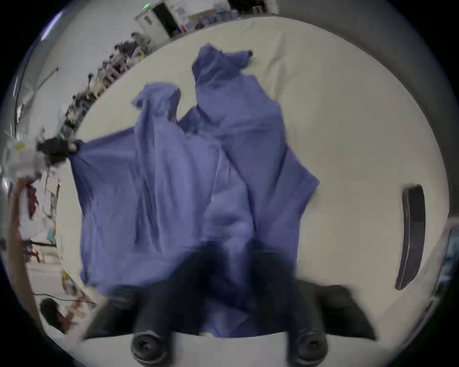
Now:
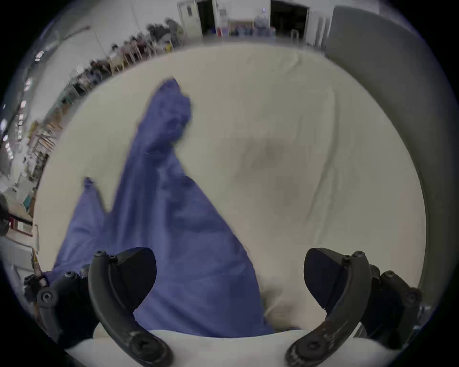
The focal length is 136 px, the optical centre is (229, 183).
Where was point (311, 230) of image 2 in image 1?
[268, 83]
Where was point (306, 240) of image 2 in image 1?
[267, 88]
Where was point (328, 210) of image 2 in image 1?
[280, 73]
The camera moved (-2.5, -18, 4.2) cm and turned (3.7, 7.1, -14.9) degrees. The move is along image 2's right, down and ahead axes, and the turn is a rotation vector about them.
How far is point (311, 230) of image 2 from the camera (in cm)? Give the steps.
Same point in image 1: (268, 83)
Lens distortion: too large to triangulate
Depth by eye ≈ 13.9 cm
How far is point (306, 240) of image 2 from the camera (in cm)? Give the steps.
Same point in image 1: (267, 88)
Lens distortion: too large to triangulate
Depth by eye ≈ 13.5 cm
